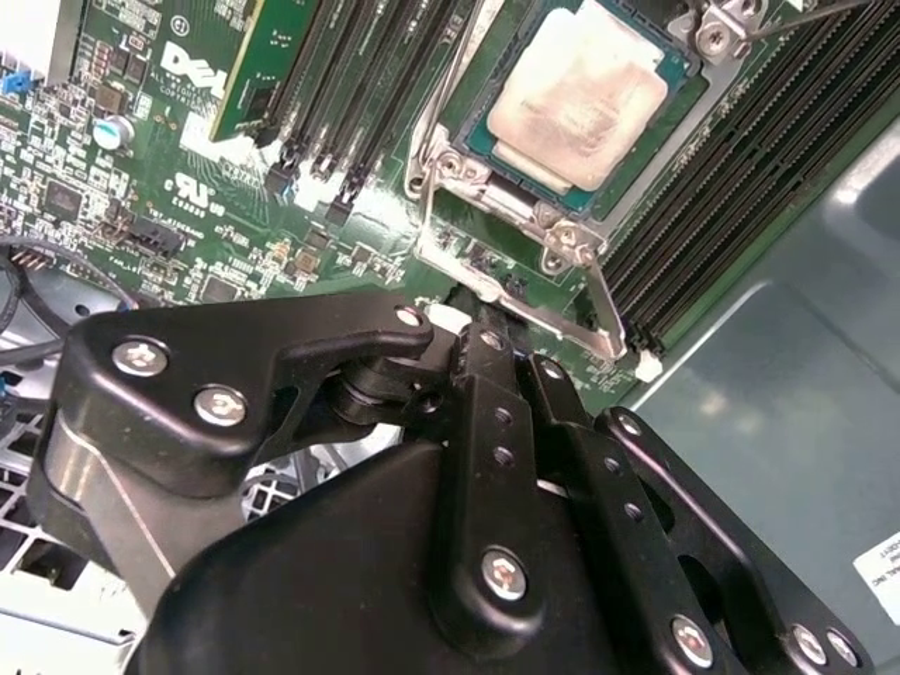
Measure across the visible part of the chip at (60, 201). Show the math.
Actual size ≈ 1.2 cm
Endpoints: (45, 196), (79, 207)
Size in the image = √((79 − 45)² + (207 − 196)²) = 36 px
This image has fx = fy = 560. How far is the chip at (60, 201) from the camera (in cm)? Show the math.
Distance from the camera = focal length × actual size / size in the image = 560 × 1.2 / 36 = 18.7 cm
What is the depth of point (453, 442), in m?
0.086
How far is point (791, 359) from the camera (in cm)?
17.2
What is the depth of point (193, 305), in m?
0.083
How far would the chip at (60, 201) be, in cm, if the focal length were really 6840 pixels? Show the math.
Distance from the camera = focal length × actual size / size in the image = 6840 × 1.2 / 36 = 228.0 cm
